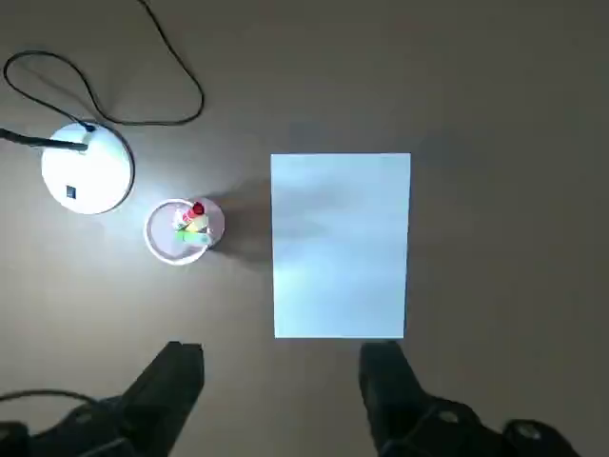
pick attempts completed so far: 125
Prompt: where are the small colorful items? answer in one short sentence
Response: the small colorful items are in the pale cup.

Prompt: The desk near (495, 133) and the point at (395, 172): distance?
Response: ~161 millimetres

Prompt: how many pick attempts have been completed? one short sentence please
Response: 125 pick attempts have been completed so far.

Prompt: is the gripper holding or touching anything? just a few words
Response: no, nothing

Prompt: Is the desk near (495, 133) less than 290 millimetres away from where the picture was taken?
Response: No

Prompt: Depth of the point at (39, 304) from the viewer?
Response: ~608 millimetres

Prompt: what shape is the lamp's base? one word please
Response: round

